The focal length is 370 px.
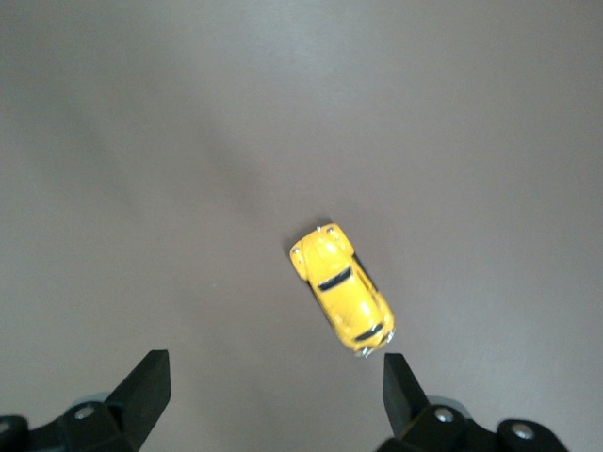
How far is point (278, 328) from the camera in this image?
31.3 cm

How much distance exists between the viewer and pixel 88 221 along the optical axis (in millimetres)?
305

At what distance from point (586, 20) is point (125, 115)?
36.9 centimetres

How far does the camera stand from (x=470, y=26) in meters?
0.282

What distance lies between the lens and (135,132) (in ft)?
0.969

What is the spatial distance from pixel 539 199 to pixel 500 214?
0.109ft

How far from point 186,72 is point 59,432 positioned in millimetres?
264

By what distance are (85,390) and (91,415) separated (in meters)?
0.273

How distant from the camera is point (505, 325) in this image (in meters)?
0.309

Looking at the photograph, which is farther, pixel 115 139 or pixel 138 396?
pixel 115 139

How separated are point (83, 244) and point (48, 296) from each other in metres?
0.057

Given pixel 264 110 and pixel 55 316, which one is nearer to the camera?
pixel 264 110

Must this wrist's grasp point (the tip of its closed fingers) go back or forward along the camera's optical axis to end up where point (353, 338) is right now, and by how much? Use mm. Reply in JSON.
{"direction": "forward", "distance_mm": 112}

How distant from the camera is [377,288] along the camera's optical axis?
30.9 centimetres

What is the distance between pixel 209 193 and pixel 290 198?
0.067m

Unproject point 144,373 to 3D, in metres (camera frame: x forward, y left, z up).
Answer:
(0.128, 0.056, -0.052)

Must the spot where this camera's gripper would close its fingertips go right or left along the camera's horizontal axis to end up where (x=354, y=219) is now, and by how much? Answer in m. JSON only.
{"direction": "right", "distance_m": 0.053}

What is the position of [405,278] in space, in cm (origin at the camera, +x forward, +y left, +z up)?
(30.7, -8.6, -4.3)

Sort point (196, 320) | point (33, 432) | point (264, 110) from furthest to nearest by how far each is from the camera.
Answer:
point (196, 320), point (264, 110), point (33, 432)

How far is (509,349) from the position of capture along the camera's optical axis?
311 millimetres

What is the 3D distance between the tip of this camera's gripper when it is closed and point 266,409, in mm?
189

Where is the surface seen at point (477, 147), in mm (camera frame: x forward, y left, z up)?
(292, -140, 65)

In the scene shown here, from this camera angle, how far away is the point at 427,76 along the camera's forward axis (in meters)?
0.287

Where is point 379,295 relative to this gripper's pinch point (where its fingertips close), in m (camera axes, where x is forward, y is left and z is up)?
(0.126, -0.071, 0.006)

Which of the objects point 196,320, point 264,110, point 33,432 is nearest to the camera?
point 33,432

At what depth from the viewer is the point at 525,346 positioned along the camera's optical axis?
310 mm

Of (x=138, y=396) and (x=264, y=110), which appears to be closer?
(x=138, y=396)
